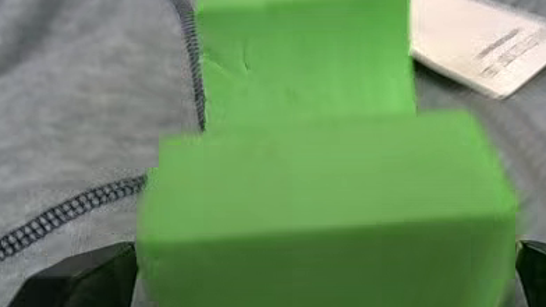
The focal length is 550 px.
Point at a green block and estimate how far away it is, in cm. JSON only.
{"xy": [328, 264], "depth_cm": 7.1}
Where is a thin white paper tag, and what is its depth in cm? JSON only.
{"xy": [482, 43], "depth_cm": 15.2}
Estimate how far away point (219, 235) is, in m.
0.069
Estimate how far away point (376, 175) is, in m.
0.074
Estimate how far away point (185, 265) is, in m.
0.071
